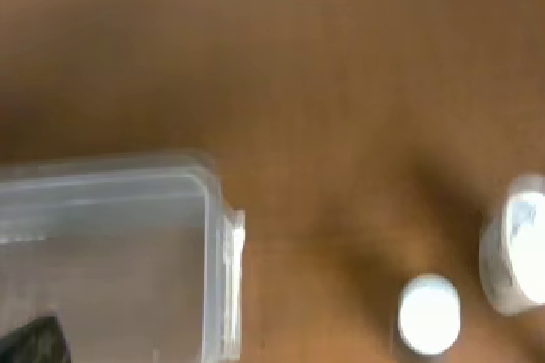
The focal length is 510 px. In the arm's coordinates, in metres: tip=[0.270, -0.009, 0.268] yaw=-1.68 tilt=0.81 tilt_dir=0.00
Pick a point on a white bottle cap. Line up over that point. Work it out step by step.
White bottle cap: at (430, 299)
Where the gripper would land: (358, 353)
Error right in the image ≈ 0.039 m
Error up in the image ≈ 0.025 m
Image right, in the arm's axes = (cos(yaw), sin(yaw)) = (cos(-1.68), sin(-1.68)) = (-0.109, -0.994)
Image up, in the arm's axes = (-sin(yaw), cos(yaw)) = (0.994, -0.109)
Move = error right · image right + error up · image up = 0.039 · (-0.109, -0.994) + 0.025 · (0.994, -0.109) = (0.021, -0.041) m
New position = tip + move = (0.270, -0.009) + (0.021, -0.041) = (0.291, -0.050) m
Distance to move = √(0.021² + (-0.041)²) = 0.046 m
Lined up to begin with (within 0.02 m)? 0.046 ≥ 0.02, so no
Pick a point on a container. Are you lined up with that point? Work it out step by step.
Container: at (97, 242)
Where the gripper would land: (358, 353)
Error right in the image ≈ -0.208 m
Error up in the image ≈ 0.082 m
Image right, in the arm's axes = (cos(yaw), sin(yaw)) = (cos(-1.68), sin(-1.68)) = (-0.109, -0.994)
Image up, in the arm's axes = (-sin(yaw), cos(yaw)) = (0.994, -0.109)
Move = error right · image right + error up · image up = -0.208 · (-0.109, -0.994) + 0.082 · (0.994, -0.109) = (0.104, 0.198) m
New position = tip + move = (0.270, -0.009) + (0.104, 0.198) = (0.374, 0.189) m
Distance to move = √(0.104² + 0.198²) = 0.224 m
Lined up (within 0.02 m)? 0.224 ≥ 0.02, so no
